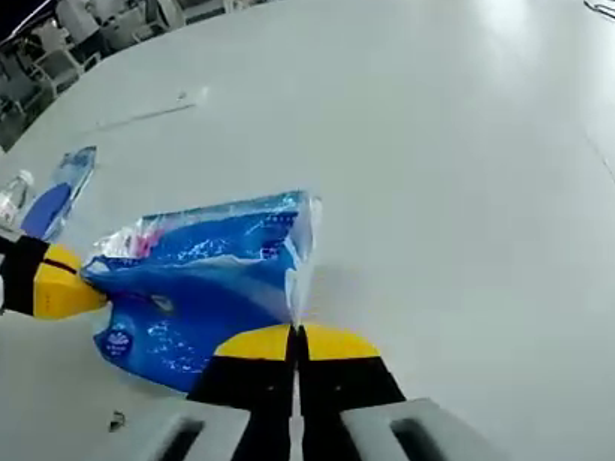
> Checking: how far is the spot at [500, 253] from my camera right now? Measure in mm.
173 millimetres
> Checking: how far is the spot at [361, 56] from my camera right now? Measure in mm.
373 millimetres
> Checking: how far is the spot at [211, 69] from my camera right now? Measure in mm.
463 millimetres
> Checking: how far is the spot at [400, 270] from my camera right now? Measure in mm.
186 millimetres
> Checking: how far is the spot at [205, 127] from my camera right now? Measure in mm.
339 millimetres
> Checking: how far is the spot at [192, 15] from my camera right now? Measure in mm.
1970 millimetres
